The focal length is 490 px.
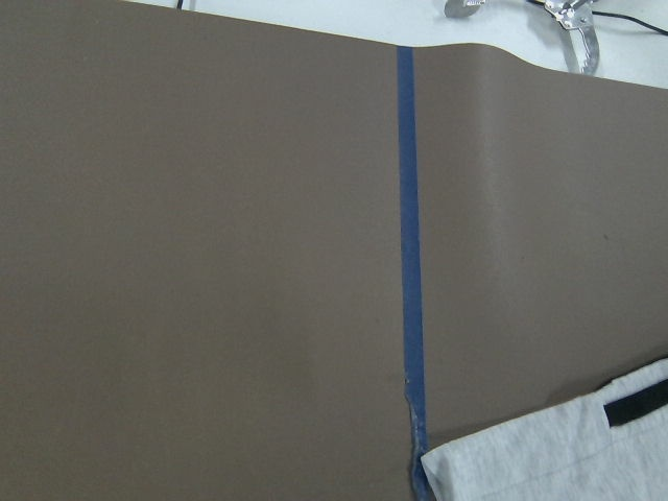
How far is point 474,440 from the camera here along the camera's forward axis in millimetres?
229

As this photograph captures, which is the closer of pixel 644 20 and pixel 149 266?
pixel 149 266

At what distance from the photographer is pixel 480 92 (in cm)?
30.3

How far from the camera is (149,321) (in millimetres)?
225

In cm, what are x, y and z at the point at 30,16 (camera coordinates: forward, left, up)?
(26.5, 16.7, 13.0)

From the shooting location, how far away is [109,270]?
0.229m

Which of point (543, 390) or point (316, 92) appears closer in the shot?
point (543, 390)

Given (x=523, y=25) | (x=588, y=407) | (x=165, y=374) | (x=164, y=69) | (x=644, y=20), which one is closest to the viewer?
(x=165, y=374)

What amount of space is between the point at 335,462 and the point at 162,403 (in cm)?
8.2

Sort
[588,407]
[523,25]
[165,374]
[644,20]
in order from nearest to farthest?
[165,374]
[588,407]
[523,25]
[644,20]

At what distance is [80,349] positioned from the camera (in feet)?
0.707

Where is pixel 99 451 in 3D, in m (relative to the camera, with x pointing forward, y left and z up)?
(0.204, 0.099, -0.084)

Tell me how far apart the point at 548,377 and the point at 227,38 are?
25.9 centimetres

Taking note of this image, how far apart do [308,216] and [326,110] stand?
0.068 meters

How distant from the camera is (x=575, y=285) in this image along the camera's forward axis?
0.893 ft

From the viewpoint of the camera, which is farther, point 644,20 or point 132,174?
point 644,20

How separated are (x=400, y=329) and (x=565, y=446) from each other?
9.8 centimetres

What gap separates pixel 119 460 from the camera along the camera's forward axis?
20.4 centimetres

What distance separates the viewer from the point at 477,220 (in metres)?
0.274

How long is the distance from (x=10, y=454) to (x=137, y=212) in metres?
0.117

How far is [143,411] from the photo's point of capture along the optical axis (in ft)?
0.696

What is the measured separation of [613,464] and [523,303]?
90 millimetres

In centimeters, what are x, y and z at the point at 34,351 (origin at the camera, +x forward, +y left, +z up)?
(21.2, 13.1, -4.3)
